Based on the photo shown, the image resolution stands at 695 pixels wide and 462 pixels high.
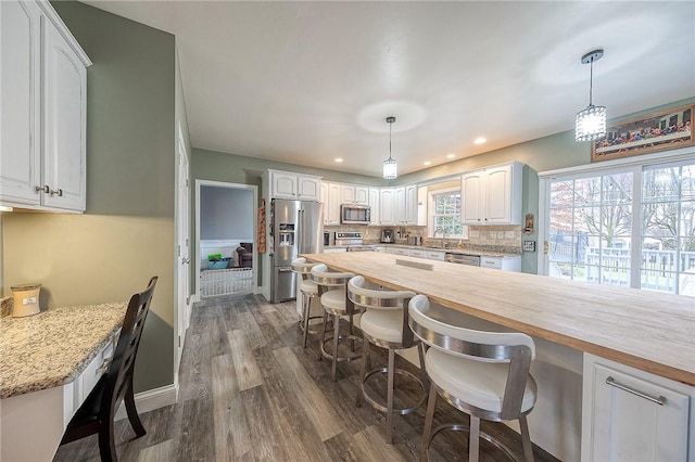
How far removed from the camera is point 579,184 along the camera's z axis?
319 cm

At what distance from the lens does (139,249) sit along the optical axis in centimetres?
161

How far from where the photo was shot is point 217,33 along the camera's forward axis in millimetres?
1677

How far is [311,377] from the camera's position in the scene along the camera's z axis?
2.04 m

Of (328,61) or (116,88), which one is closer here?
(116,88)

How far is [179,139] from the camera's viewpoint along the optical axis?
199cm

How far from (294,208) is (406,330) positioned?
10.8 ft

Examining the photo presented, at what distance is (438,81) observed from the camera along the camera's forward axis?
2148mm

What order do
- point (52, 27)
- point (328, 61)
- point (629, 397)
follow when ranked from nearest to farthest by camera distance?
1. point (629, 397)
2. point (52, 27)
3. point (328, 61)

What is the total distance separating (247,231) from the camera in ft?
24.9

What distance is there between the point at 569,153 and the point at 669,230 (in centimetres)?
127

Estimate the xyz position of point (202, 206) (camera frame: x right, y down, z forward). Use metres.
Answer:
(-4.26, -0.72, 7.11)

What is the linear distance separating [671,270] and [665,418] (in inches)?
121

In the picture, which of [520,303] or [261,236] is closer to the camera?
[520,303]

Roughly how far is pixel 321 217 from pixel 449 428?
145 inches

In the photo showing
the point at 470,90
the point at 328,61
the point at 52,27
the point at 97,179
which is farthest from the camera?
the point at 470,90

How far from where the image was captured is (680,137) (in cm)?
242

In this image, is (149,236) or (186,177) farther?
(186,177)

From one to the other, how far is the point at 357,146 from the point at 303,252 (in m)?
2.05

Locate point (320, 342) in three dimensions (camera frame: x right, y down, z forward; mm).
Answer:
(-268, 1122, 2441)

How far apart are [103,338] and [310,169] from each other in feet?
14.5

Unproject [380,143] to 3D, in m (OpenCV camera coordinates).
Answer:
(0.51, -1.36, 3.76)

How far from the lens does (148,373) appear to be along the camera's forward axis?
1665 millimetres
